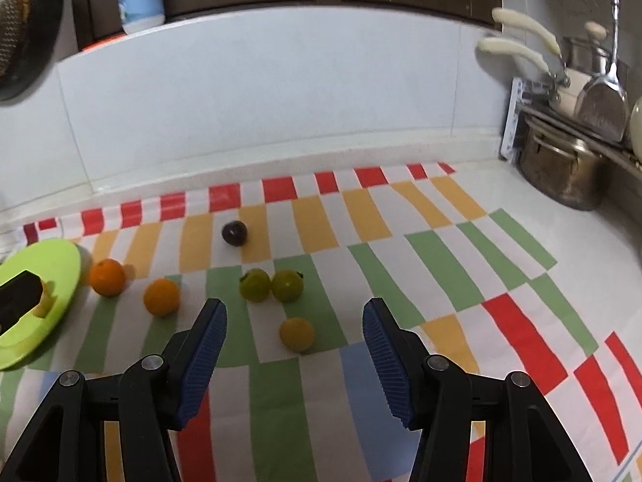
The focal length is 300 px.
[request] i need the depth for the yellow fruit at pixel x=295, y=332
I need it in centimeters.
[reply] Depth: 20.9 centimeters.
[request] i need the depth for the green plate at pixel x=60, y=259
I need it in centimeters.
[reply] Depth: 29.9 centimeters.
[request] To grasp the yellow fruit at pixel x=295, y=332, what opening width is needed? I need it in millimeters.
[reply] 26 millimeters wide.
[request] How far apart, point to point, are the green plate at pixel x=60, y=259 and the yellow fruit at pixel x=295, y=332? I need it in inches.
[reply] The distance is about 12.5 inches.
